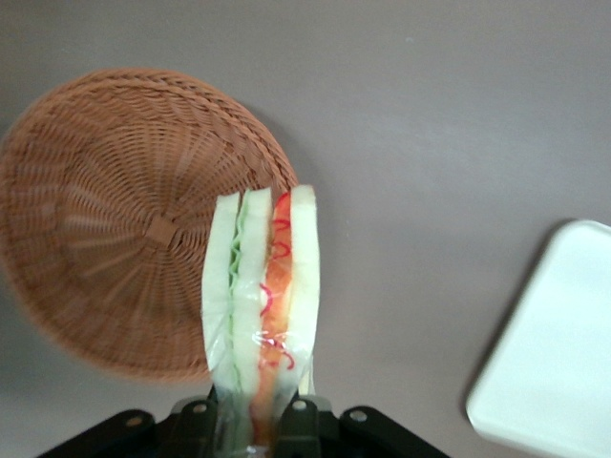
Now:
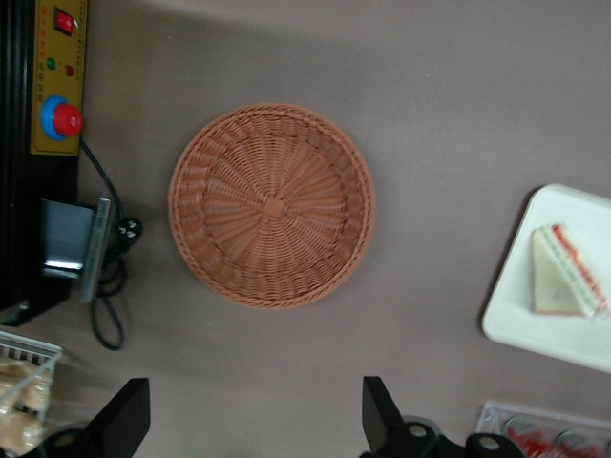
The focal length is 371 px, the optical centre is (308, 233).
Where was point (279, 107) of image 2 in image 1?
[157, 75]
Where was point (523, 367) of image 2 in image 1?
out of view
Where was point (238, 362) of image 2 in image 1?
hidden
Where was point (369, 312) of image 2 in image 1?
hidden
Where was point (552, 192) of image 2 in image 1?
[584, 231]
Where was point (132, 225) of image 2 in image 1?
out of view
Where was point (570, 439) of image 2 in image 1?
out of view
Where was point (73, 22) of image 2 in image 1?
out of view
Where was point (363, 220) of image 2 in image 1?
hidden
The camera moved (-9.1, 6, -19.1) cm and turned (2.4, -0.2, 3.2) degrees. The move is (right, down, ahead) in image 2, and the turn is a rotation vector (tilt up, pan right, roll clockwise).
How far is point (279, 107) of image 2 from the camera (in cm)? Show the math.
Match in image 1: (157, 75)
Lens distortion: small
Corrected for the turn = (157, 75) rotated by (-2.4, 0.2, -3.2) degrees = (153, 102)
Disparity in x = 153 - 279 = -126 px
Pixels from centre = 153 - 308 = -155 px
Depth = (focal length * move right - pixels from centre * move ahead) / disparity = (371 * (-9.1) - (-155) * (-19.1)) / (-126) = (-3376.1 - 2960.5) / (-126) = -6336.6 / (-126) = 50.3 cm
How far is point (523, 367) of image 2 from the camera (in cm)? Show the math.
Match in image 1: out of view, so can't triangulate
Depth by eye: about 62.9 cm
